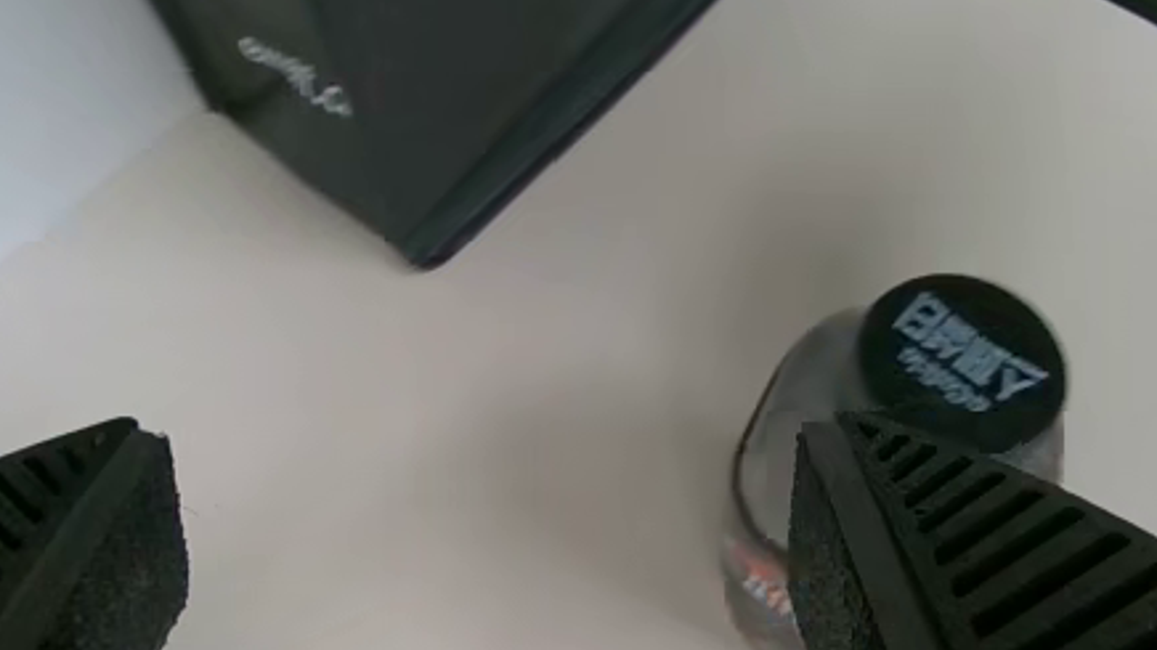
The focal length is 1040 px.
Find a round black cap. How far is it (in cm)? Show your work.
Position in the image: (964, 362)
Edge pixels: (862, 325), (1066, 393)
Span in pixels = sqrt((1066 - 862)^2 + (393 - 325)^2) = 215 px
Physical span ≈ 3.7 cm
Distance = focal length * physical span / span in pixels = 1040 * 3.7 / 215 = 17.9 cm
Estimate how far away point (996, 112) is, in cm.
40.6
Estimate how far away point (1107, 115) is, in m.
0.402
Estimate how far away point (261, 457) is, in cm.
36.3
